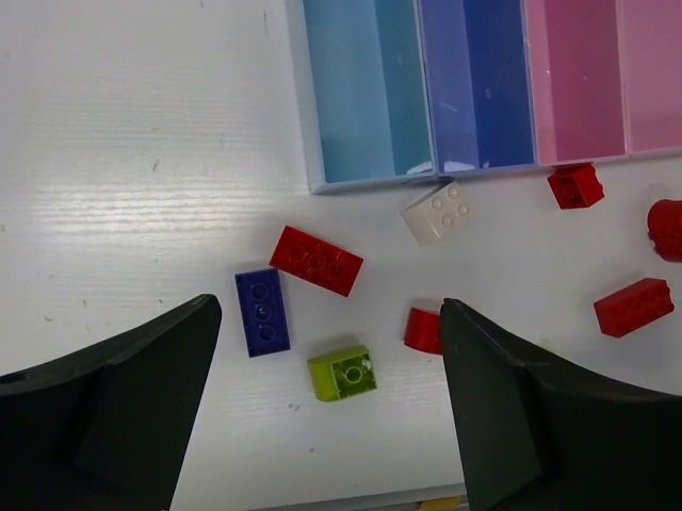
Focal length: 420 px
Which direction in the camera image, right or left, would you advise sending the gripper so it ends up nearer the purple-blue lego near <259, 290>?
left

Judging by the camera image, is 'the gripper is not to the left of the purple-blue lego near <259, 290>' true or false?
true

